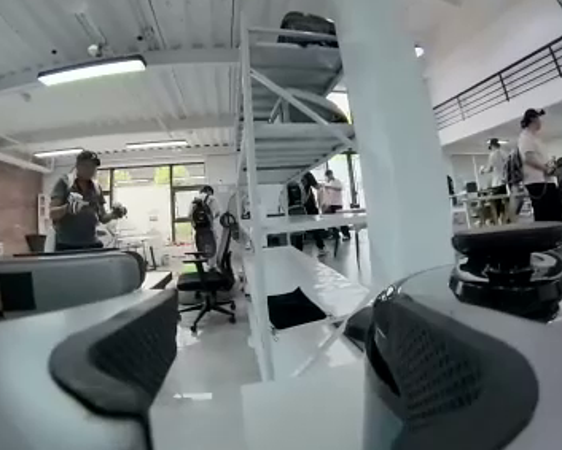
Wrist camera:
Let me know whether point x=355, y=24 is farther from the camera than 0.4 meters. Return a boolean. true
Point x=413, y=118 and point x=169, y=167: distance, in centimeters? I'd say 482.1 centimeters.
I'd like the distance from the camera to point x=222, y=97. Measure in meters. 3.226 meters, roughly.
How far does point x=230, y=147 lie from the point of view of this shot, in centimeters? Point x=230, y=147 sits about 487.0 centimeters away.
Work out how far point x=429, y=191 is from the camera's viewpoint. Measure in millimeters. Depth: 760 millimeters.
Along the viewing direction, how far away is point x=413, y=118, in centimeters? Roughly 74.1 centimeters from the viewpoint.
